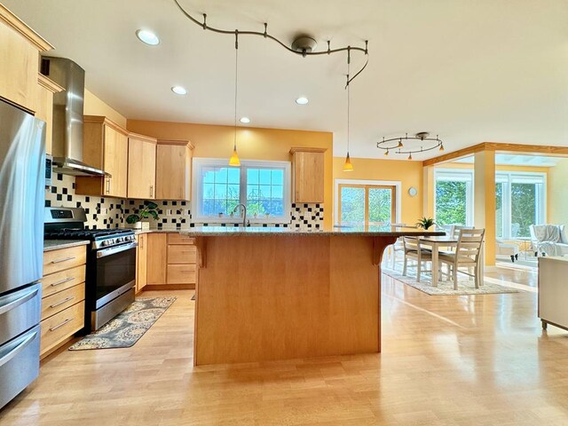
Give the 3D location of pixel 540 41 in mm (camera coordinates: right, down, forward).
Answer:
(2155, -1440, 2143)

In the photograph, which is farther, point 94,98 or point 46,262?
point 94,98

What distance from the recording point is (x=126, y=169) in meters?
3.50

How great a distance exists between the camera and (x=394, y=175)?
7.10 m

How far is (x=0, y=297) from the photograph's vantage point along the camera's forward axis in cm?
138

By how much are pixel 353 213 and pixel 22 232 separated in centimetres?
657

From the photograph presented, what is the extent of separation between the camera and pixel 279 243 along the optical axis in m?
1.95

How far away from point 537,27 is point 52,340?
4.40 meters

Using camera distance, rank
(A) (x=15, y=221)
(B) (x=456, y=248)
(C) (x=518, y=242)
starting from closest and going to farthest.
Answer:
(A) (x=15, y=221) → (B) (x=456, y=248) → (C) (x=518, y=242)

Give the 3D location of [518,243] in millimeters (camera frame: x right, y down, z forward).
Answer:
(6738, 879, 7332)

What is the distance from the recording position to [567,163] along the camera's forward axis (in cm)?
713

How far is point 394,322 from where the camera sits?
2.64 metres

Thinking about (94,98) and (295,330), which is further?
(94,98)

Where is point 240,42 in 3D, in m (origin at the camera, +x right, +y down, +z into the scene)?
(-0.38, -1.47, 2.21)

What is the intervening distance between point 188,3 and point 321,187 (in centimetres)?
296

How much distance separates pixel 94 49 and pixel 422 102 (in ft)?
12.2

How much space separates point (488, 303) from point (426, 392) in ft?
7.78

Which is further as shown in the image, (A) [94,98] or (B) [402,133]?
(B) [402,133]

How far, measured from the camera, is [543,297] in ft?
8.25

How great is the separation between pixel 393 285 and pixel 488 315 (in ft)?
4.35

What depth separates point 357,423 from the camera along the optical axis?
135 centimetres

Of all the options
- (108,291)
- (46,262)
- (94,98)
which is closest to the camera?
(46,262)

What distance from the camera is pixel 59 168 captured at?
8.84 feet
